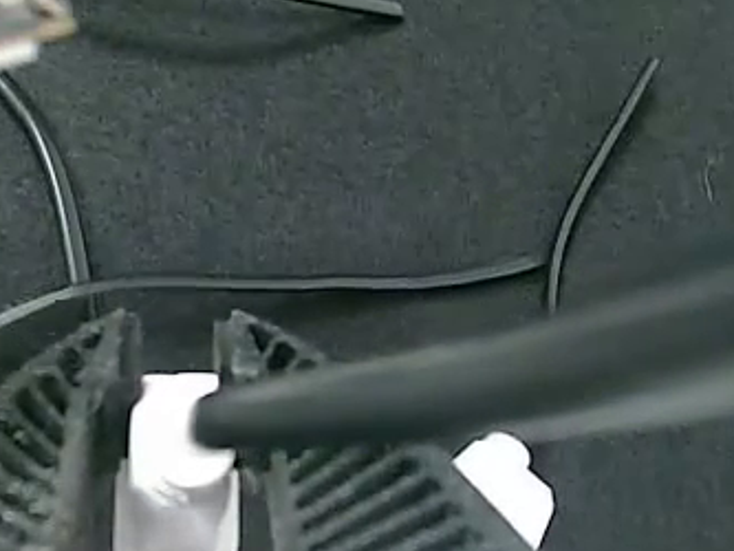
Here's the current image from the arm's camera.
Which of the surface at (117, 353) and the surface at (402, 76) is the camera farther from?
the surface at (402, 76)

what depth is the surface at (102, 411) at
11.0 centimetres

Guess how far the surface at (329, 536) is from the lens.
9.3 centimetres

Order the surface at (501, 42) and the surface at (3, 102) by distance to the camera: which is closest?
the surface at (3, 102)

i need the depth for the surface at (7, 360)
20.0 centimetres

